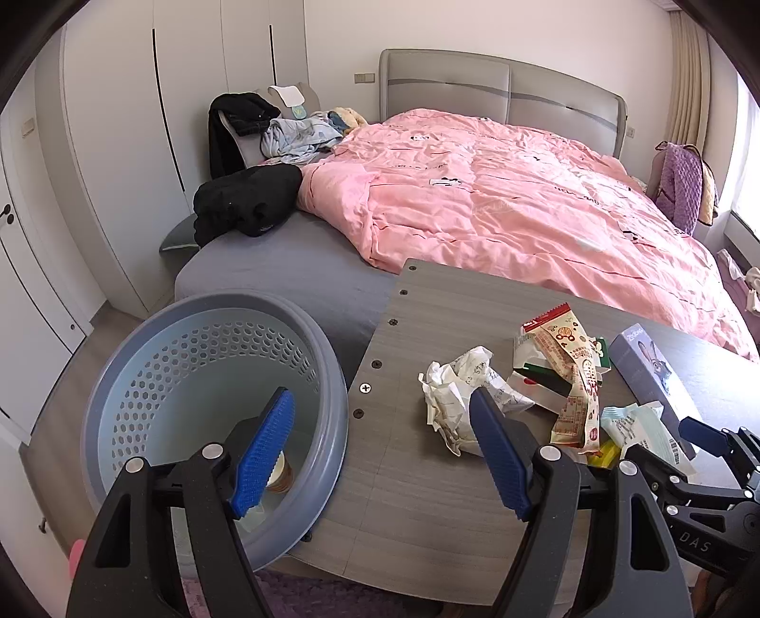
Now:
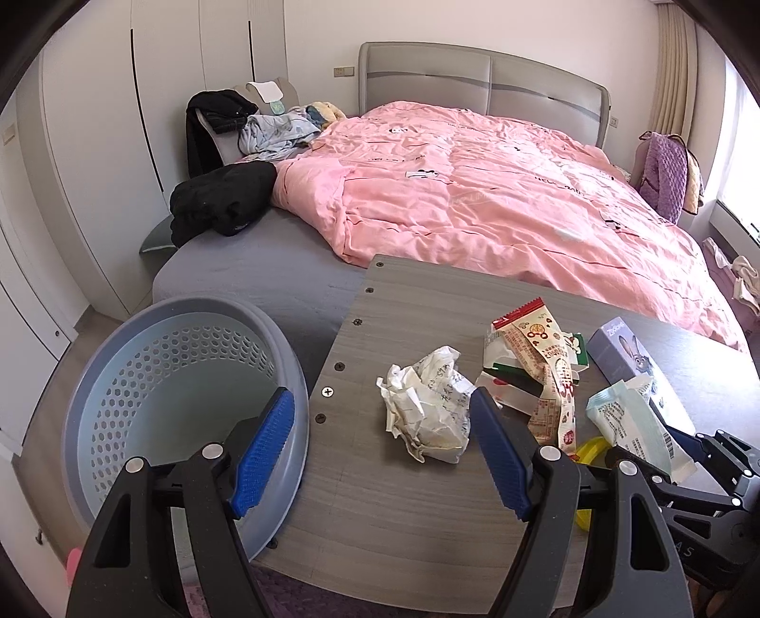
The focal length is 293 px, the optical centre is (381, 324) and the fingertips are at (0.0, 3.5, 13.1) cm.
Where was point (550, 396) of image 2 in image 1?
[578, 393]
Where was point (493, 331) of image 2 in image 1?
[523, 333]
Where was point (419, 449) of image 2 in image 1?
[456, 442]
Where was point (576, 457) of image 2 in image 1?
[600, 454]
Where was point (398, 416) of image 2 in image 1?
[438, 410]
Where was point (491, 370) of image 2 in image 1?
[522, 370]
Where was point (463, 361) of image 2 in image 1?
[495, 361]
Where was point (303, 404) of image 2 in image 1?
[343, 399]
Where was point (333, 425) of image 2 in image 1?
[371, 420]
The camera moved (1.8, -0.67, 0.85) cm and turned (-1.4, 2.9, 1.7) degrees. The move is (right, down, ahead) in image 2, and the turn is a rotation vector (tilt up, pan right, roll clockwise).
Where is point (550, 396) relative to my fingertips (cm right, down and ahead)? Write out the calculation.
In image 1: (578, 393)
Lens distortion: too large to triangulate
Depth by eye ≈ 15.6 cm
Right of the camera ≈ 10.4 cm
Down from the camera ≈ 4.4 cm
Offset = (right, down, depth) - fingertips = (10.4, 4.4, 15.6) - (0.0, 3.5, 13.1) = (10.4, 0.9, 2.5) cm
Between the fingers? no
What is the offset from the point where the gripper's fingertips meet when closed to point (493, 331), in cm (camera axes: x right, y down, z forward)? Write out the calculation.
In image 1: (523, 333)
Lens distortion: too large to triangulate
Depth by eye ≈ 22.9 cm
Right of the camera ≈ 9.2 cm
Down from the camera ≈ 0.5 cm
Offset = (right, down, depth) - fingertips = (9.2, 0.5, 22.9) - (0.0, 3.5, 13.1) = (9.2, -3.0, 9.8) cm
Between the fingers? no
